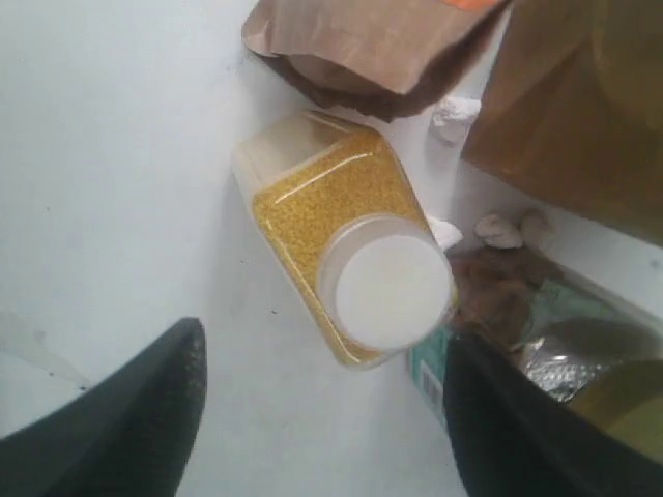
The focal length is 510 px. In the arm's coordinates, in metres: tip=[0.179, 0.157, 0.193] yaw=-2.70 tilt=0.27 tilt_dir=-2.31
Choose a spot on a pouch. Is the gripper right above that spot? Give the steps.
Pouch: pixel (363, 51)
Going straight down, the gripper lands at: (285, 279)
Error right in the picture ≈ 0.023 m
Error up in the picture ≈ 0.073 m
Picture right, in the arm's axes = (cos(yaw), sin(yaw)) = (cos(-2.70), sin(-2.70)) = (-0.904, -0.427)
Picture up, in the arm's axes = (-sin(yaw), cos(yaw)) = (0.427, -0.904)
Move = error right × picture right + error up × picture up = 0.023 × (-0.904, -0.427) + 0.073 × (0.427, -0.904) = (0.010, -0.076) m
Goal = tip + move = (0.179, 0.157) + (0.010, -0.076) = (0.189, 0.081) m
Distance to move = √(0.010² + (-0.076)²) = 0.077 m
Lined up (within 0.02 m)? 0.077 ≥ 0.02, so no
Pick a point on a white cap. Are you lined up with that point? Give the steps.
White cap: pixel (392, 289)
Going straight down, the gripper lands at: (285, 279)
Error right in the picture ≈ 0.027 m
Error up in the picture ≈ 0.006 m
Picture right, in the arm's axes = (cos(yaw), sin(yaw)) = (cos(-2.70), sin(-2.70)) = (-0.904, -0.427)
Picture up, in the arm's axes = (-sin(yaw), cos(yaw)) = (0.427, -0.904)
Move = error right × picture right + error up × picture up = 0.027 × (-0.904, -0.427) + 0.006 × (0.427, -0.904) = (-0.022, -0.017) m
Goal = tip + move = (0.179, 0.157) + (-0.022, -0.017) = (0.157, 0.140) m
Distance to move = √((-0.022)² + (-0.017)²) = 0.028 m
Lined up (within 0.02 m)? 0.028 ≥ 0.02, so no
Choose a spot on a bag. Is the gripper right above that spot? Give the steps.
Bag: pixel (579, 114)
Going straight down, the gripper lands at: (285, 279)
Error right in the picture ≈ 0.146 m
Error up in the picture ≈ 0.054 m
Picture right, in the arm's axes = (cos(yaw), sin(yaw)) = (cos(-2.70), sin(-2.70)) = (-0.904, -0.427)
Picture up, in the arm's axes = (-sin(yaw), cos(yaw)) = (0.427, -0.904)
Move = error right × picture right + error up × picture up = 0.146 × (-0.904, -0.427) + 0.054 × (0.427, -0.904) = (-0.109, -0.111) m
Goal = tip + move = (0.179, 0.157) + (-0.109, -0.111) = (0.070, 0.046) m
Distance to move = √((-0.109)² + (-0.111)²) = 0.156 m
Lined up (within 0.02 m)? 0.156 ≥ 0.02, so no
